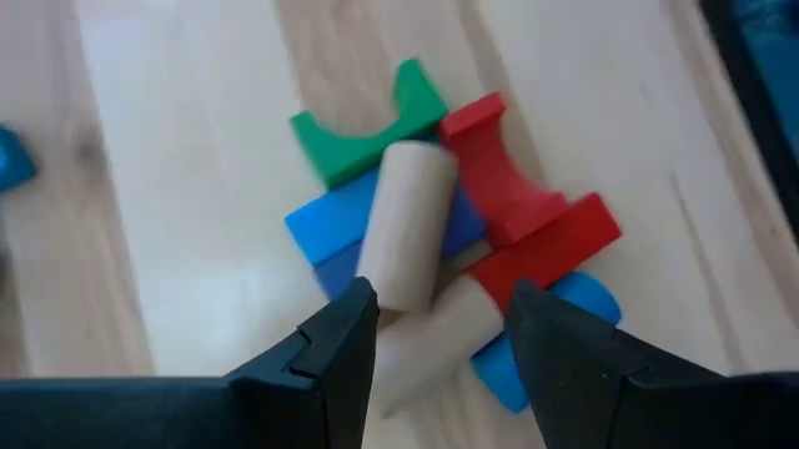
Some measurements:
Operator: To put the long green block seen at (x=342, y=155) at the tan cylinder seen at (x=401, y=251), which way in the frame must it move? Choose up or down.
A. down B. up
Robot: A.
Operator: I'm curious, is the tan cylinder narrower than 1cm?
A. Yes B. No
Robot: B.
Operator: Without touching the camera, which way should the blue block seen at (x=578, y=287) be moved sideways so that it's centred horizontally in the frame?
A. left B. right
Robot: A.
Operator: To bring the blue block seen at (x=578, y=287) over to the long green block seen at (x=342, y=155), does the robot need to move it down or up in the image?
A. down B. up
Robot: B.
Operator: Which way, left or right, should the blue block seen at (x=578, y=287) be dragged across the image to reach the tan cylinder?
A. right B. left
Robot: B.
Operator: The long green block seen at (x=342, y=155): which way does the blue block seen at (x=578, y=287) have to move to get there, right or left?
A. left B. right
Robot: A.
